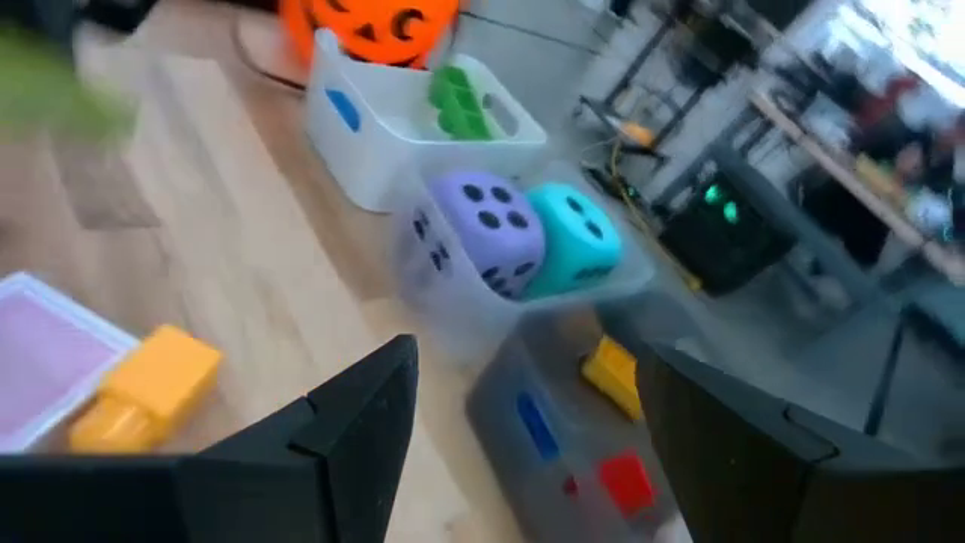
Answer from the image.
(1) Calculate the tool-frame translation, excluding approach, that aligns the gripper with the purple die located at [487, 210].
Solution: Move 0.3 in to the left and 0.9 in down.
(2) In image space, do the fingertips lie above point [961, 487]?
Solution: Yes.
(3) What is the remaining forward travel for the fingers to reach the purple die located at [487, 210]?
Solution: Close to 9.1 in.
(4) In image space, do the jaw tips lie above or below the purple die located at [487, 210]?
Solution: The jaw tips appear below the purple die located at [487, 210] in the picture.
